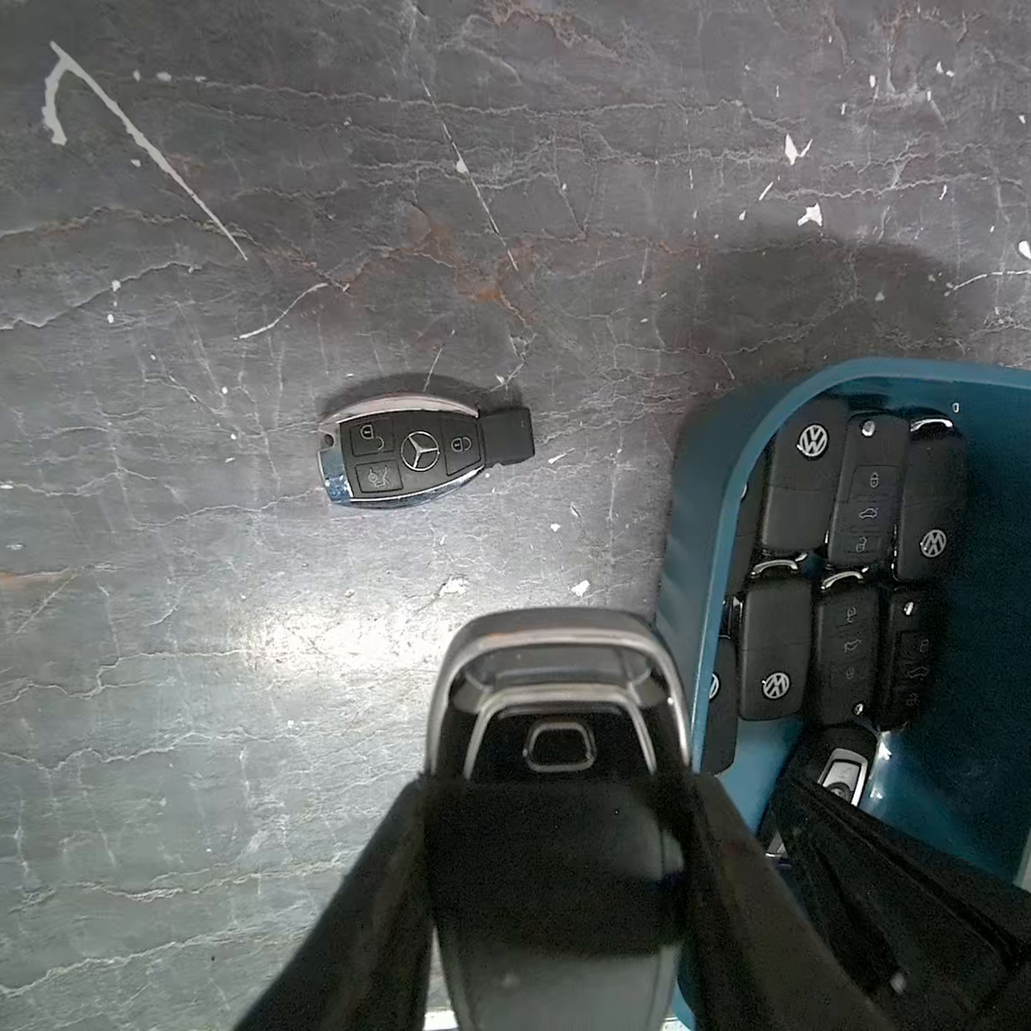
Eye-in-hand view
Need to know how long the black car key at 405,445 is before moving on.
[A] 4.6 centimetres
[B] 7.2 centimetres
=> B
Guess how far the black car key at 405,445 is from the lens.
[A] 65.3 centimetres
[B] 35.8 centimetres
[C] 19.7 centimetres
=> C
